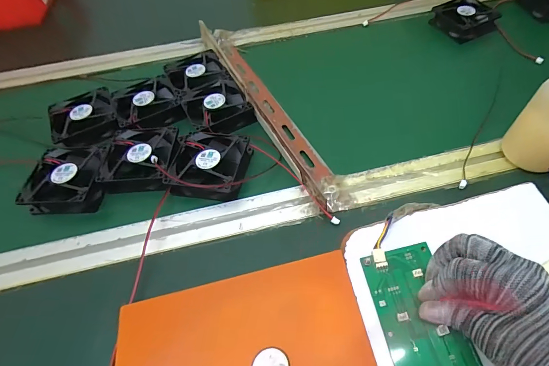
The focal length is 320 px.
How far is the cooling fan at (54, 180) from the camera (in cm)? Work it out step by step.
Endpoints: (17, 195), (104, 194)
Real size: about 10.3 cm
Size in pixels = sqrt((104 - 17)^2 + (195 - 194)^2) = 87 px
Depth = focal length * real size / size in pixels = 320 * 10.3 / 87 = 37.9 cm
